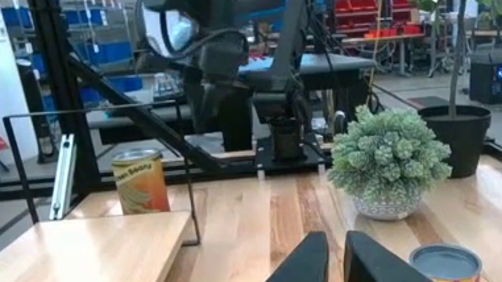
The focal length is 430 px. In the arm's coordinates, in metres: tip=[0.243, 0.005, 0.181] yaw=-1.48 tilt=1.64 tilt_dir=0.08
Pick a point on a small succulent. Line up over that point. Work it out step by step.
Small succulent: pixel (389, 154)
Going straight down, the gripper lands: below the image
Gap right in the image: about 0.089 m
Gap up in the image: about 0.374 m
Image right, in the arm's axes = (cos(yaw), sin(yaw)) = (cos(-1.48), sin(-1.48)) = (0.091, -0.996)
Image up, in the arm's axes = (-sin(yaw), cos(yaw)) = (0.996, 0.091)
Move = gap right * image right + gap up * image up = 0.089 * (0.091, -0.996) + 0.374 * (0.996, 0.091) = (0.381, -0.055) m
Target = tip + move = (0.243, 0.005) + (0.381, -0.055) = (0.624, -0.050) m
Length of the move = sqrt(0.381^2 + (-0.055)^2) = 0.385 m
Already lined up (within 0.02 m)? 0.385 >= 0.02, so no
